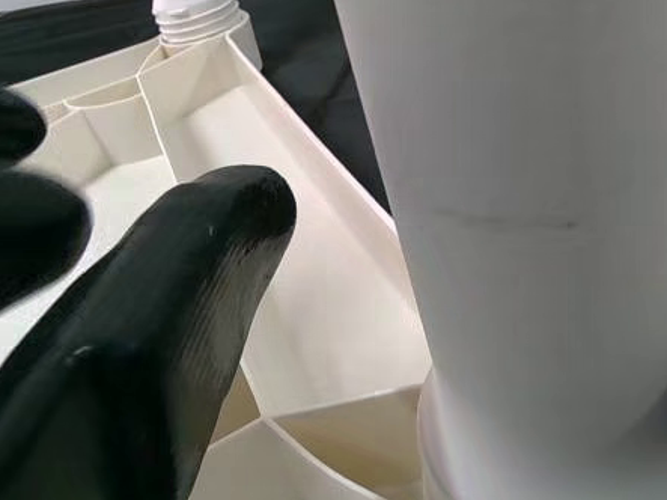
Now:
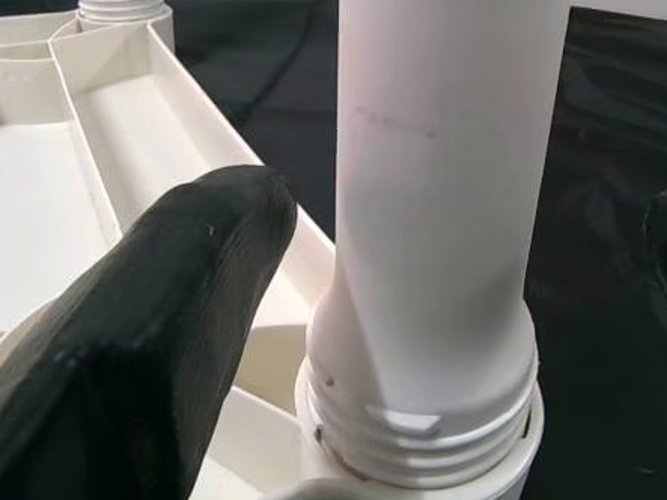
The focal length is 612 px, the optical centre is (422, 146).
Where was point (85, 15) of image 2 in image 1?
[167, 40]
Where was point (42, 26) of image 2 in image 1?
[129, 61]
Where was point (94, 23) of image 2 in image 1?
[176, 46]
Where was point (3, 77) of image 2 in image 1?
[102, 121]
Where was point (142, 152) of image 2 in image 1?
hidden
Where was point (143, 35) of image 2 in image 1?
[224, 48]
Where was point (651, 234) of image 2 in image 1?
on the gripper
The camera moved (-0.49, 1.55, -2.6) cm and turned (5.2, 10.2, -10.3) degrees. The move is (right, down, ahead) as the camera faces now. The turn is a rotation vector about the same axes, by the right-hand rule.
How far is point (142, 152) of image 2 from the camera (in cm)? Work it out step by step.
Same point in image 1: hidden, so can't triangulate
Estimated depth: about 31.5 cm
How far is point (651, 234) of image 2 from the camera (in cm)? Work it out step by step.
Same point in image 1: it moves with the camera, so can't triangulate
Estimated depth: about 9.6 cm
